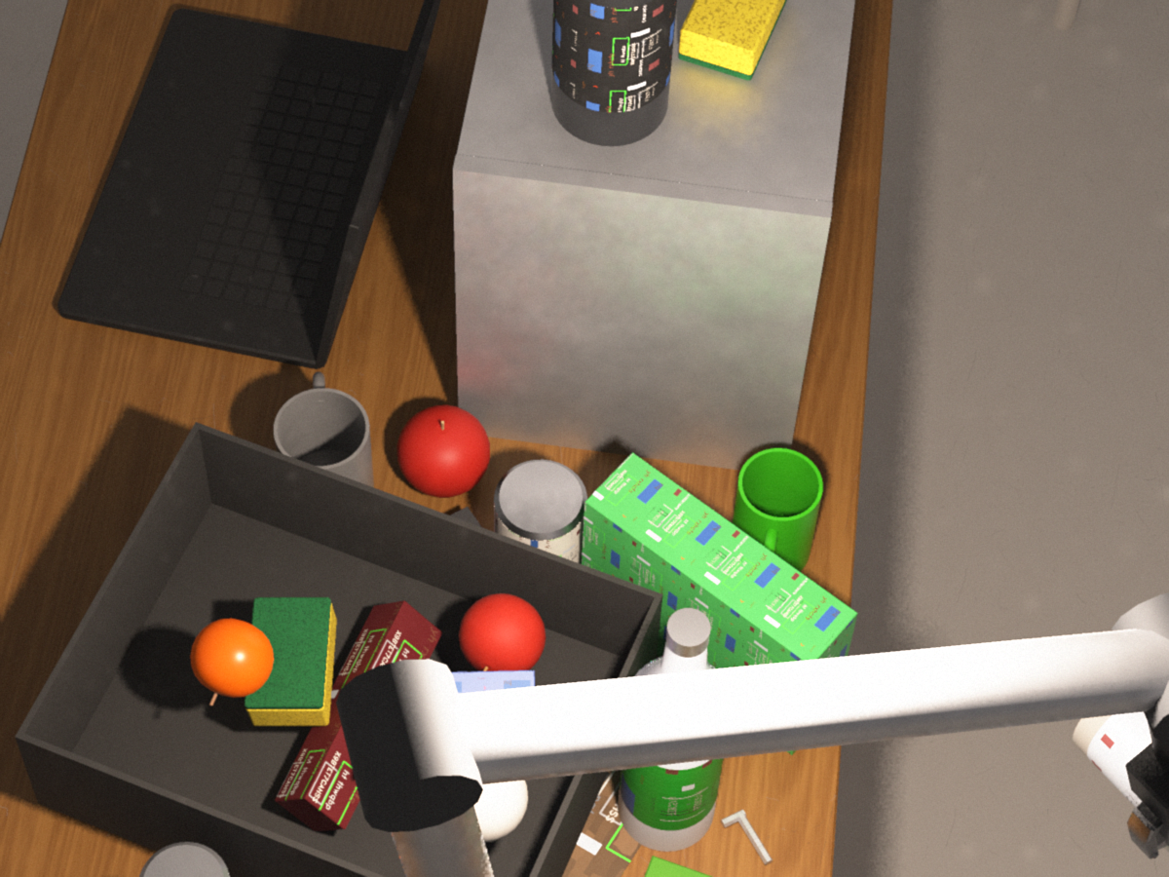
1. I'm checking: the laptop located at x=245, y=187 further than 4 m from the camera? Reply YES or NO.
NO
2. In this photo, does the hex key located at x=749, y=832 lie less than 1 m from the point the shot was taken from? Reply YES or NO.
NO
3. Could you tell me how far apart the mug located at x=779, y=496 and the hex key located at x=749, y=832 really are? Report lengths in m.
0.29
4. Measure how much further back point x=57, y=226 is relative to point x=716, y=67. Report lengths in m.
0.36
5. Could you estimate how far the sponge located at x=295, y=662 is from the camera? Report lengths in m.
2.10
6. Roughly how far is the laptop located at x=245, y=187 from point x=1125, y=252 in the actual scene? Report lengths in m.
1.46
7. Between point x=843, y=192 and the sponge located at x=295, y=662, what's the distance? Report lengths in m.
0.70
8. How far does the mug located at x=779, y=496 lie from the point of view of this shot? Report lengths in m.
2.26
